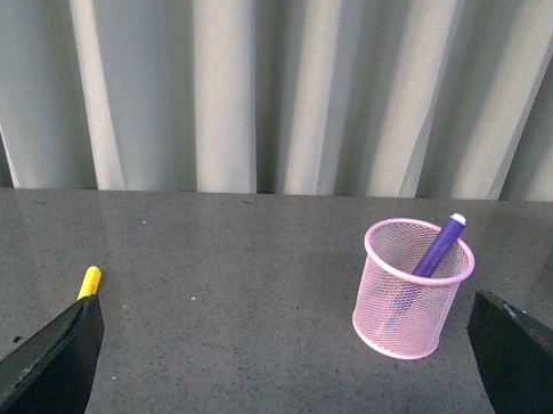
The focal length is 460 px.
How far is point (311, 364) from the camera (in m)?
0.399
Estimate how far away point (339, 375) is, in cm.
38.9
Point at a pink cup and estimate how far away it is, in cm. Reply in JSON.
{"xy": [401, 308], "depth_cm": 37.7}
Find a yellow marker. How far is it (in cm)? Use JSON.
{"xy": [90, 285], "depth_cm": 46.4}
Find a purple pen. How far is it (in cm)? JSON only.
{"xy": [455, 225], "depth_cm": 38.5}
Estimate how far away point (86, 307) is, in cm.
9.2
